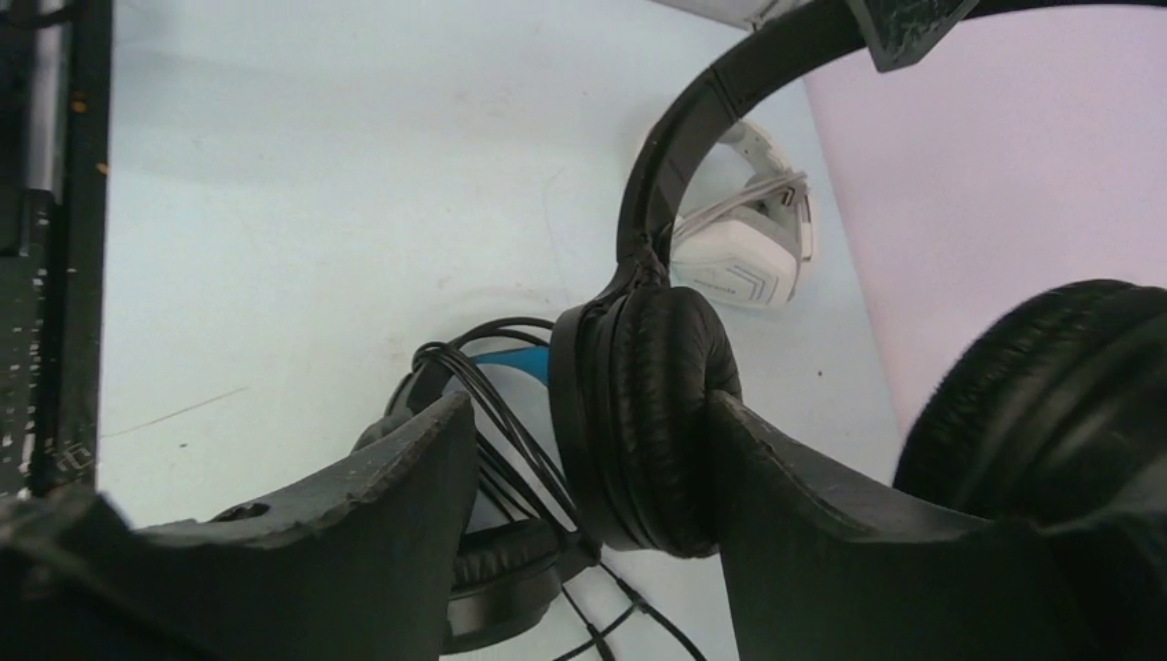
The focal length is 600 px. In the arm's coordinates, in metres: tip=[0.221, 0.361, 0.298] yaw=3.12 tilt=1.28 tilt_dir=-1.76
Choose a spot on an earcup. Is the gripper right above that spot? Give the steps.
Earcup: pixel (675, 364)
Going straight down, the gripper lands at: (585, 402)
Offset right in the image ≈ 0.011 m
Offset up in the image ≈ 0.004 m
Image right, in the arm's axes = (cos(yaw), sin(yaw)) = (cos(3.12), sin(3.12)) = (-1.000, 0.022)
Image up, in the arm's axes = (-sin(yaw), cos(yaw)) = (-0.022, -1.000)
Move = offset right · image right + offset up · image up = 0.011 · (-1.000, 0.022) + 0.004 · (-0.022, -1.000) = (-0.011, -0.004) m
Target = tip + move = (0.221, 0.361) + (-0.011, -0.004) = (0.210, 0.357) m
Distance to move = √((-0.011)² + (-0.004)²) = 0.012 m
Lined up (within 0.02 m)? 0.012 < 0.02, so yes
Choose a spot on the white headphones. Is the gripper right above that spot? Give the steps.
White headphones: pixel (743, 240)
Going straight down, the gripper lands at: (585, 402)
Offset right in the image ≈ 0.247 m
Offset up in the image ≈ 0.201 m
Image right, in the arm's axes = (cos(yaw), sin(yaw)) = (cos(3.12), sin(3.12)) = (-1.000, 0.022)
Image up, in the arm's axes = (-sin(yaw), cos(yaw)) = (-0.022, -1.000)
Move = offset right · image right + offset up · image up = 0.247 · (-1.000, 0.022) + 0.201 · (-0.022, -1.000) = (-0.251, -0.196) m
Target = tip + move = (0.221, 0.361) + (-0.251, -0.196) = (-0.030, 0.165) m
Distance to move = √((-0.251)² + (-0.196)²) = 0.318 m
Lined up (within 0.02 m)? 0.318 ≥ 0.02, so no
